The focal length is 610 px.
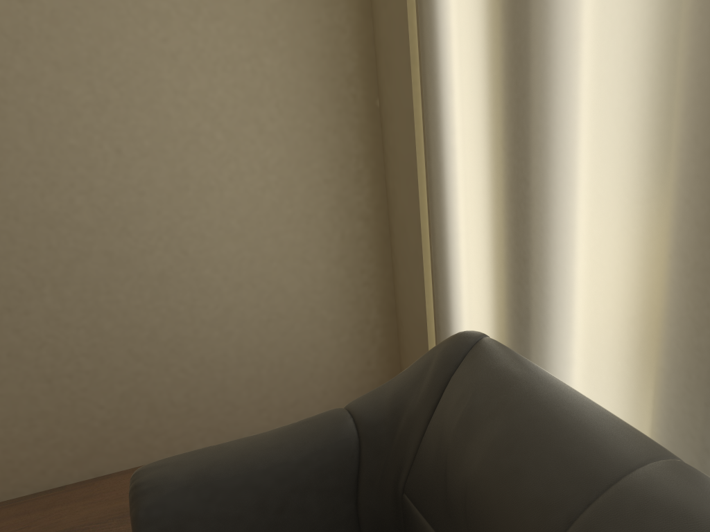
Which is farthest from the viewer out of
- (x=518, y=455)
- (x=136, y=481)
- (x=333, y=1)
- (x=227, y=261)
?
(x=227, y=261)

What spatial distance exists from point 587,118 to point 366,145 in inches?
51.3

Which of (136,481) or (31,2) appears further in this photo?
(31,2)

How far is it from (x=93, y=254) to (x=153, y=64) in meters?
0.71

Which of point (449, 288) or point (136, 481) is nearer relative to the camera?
point (136, 481)

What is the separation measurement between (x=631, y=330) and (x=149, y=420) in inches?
76.6

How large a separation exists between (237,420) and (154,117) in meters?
1.28

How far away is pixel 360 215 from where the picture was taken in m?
2.51

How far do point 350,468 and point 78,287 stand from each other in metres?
1.34

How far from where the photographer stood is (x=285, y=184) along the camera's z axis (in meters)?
2.38

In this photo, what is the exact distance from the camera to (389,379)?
278 cm

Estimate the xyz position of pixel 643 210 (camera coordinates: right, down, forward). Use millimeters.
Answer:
(522, -101, 1110)

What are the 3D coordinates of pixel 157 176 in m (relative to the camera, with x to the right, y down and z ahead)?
(-0.72, -0.32, 2.23)

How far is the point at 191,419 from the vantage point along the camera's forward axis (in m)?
2.54

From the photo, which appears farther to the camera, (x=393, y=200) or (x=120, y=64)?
(x=393, y=200)

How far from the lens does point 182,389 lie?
2.50m

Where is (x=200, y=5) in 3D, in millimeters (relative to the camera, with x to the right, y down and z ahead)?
(-532, -894, 2112)

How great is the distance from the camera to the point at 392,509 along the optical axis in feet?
4.77

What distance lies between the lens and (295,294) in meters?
2.52

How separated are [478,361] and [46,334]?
5.56 feet

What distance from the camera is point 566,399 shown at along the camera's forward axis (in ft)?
3.59

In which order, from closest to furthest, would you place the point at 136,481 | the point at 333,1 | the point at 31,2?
the point at 136,481 → the point at 31,2 → the point at 333,1

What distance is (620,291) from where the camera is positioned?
1.21 metres
